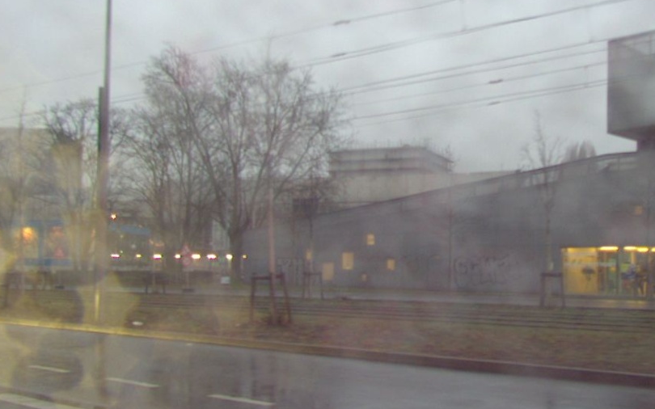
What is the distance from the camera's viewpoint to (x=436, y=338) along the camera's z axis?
1378 cm

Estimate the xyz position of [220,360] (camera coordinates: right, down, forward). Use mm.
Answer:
(-1567, 2258, 12051)

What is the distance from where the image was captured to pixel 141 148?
6327 centimetres

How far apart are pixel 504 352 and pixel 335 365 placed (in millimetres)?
2436

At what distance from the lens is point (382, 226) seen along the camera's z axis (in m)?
54.5

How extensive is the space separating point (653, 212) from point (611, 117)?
5592mm

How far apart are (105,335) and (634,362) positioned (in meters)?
10.3

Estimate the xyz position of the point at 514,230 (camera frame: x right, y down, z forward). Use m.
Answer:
(11.04, 1.48, 46.55)

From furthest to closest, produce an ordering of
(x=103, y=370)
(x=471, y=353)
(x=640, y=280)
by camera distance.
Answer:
(x=640, y=280)
(x=103, y=370)
(x=471, y=353)

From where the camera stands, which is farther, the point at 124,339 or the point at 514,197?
the point at 514,197

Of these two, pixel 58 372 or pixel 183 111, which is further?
pixel 183 111

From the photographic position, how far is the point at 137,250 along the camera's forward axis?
240 feet

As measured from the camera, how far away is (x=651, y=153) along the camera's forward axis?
36.2 metres

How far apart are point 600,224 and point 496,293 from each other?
25.6ft

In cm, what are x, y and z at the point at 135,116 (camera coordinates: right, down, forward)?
(-1432, -638, 6277)

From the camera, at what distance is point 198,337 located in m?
14.2

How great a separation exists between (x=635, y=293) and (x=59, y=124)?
55594 millimetres

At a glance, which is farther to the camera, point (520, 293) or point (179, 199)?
point (179, 199)

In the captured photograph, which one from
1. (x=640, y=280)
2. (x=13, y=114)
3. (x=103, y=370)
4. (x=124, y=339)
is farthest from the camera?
(x=640, y=280)

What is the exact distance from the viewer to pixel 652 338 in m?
12.7

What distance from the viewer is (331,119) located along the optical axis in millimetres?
77113

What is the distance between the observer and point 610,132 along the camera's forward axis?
42.3 meters

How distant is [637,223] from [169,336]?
32389 mm
